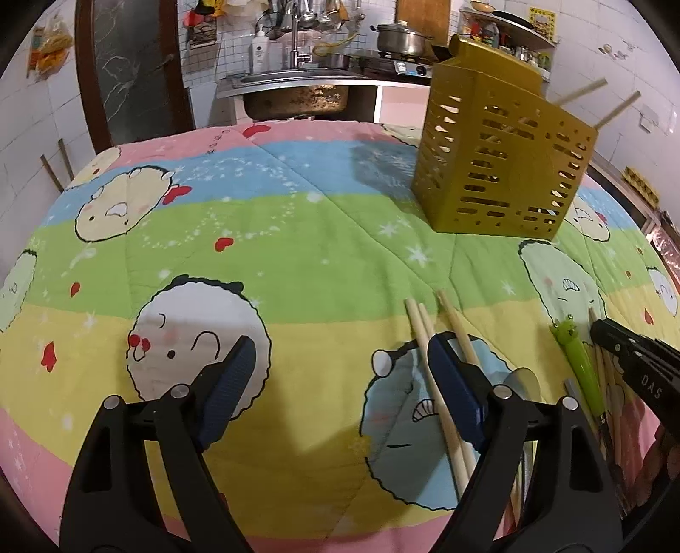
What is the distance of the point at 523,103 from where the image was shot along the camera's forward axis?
0.12 metres

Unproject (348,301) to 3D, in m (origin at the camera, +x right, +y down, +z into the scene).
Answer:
(0.005, 0.018, 0.153)

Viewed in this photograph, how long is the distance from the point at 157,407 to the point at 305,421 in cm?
6.9

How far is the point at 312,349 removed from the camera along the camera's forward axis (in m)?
0.13

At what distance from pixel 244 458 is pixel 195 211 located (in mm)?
194

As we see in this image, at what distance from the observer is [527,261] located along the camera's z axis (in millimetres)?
181

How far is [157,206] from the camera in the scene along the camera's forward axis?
20.5cm

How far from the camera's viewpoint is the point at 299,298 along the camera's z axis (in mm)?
153

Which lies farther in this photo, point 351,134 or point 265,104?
point 265,104

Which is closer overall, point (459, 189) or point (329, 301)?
point (329, 301)

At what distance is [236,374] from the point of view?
9.3 centimetres

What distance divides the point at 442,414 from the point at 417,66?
1.31m

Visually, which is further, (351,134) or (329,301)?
(351,134)

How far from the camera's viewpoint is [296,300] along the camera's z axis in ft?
0.50

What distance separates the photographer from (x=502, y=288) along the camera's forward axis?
0.531ft

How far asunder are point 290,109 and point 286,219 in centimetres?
92.0

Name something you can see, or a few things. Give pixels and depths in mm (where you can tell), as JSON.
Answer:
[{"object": "cartoon-print quilt", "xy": [263, 255], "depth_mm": 173}, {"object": "green frog-headed pen", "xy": [581, 361]}, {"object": "yellow slotted holder", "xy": [506, 165], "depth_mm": 157}]

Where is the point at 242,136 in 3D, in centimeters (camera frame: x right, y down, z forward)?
(-13.3, -18.2, 30.6)
